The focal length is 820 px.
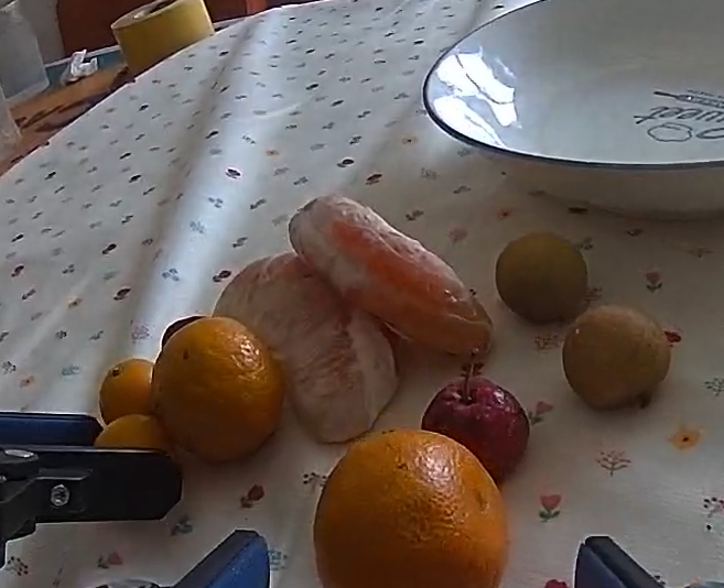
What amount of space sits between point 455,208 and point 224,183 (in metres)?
0.121

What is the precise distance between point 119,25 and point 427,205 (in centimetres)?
43.7

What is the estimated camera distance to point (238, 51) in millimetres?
561

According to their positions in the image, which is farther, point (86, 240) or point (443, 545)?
point (86, 240)

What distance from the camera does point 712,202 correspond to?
0.768 ft

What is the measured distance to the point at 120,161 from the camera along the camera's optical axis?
0.473m

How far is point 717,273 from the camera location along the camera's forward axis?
23.0 cm

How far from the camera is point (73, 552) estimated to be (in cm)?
21.6

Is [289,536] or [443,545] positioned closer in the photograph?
[443,545]

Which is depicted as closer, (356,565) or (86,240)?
(356,565)

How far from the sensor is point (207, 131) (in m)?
0.430

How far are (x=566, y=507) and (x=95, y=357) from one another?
191 millimetres

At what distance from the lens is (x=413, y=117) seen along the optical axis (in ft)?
1.258

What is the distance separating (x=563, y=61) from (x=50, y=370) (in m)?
0.259

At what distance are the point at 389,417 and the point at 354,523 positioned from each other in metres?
0.073

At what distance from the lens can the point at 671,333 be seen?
0.218 m

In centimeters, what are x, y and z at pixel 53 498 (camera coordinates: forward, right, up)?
(17.1, -7.0, -4.5)

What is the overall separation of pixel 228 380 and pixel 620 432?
0.334ft

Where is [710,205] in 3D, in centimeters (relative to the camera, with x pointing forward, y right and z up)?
(23.7, 10.6, 2.9)

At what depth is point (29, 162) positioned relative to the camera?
0.515 m

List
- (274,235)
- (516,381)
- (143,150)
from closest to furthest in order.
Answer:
(516,381) < (274,235) < (143,150)

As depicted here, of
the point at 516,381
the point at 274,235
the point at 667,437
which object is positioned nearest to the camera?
the point at 667,437

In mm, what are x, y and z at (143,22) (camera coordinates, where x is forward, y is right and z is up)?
(625, -177, 220)
